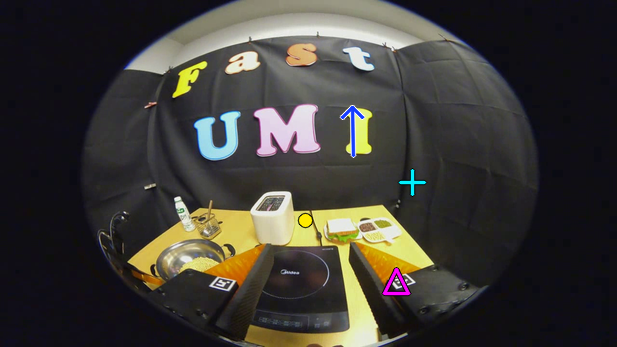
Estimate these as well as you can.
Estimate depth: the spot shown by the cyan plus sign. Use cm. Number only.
85.2

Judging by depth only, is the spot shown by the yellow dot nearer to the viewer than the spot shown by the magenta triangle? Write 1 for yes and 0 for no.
0

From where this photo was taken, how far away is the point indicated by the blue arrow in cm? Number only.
78.6

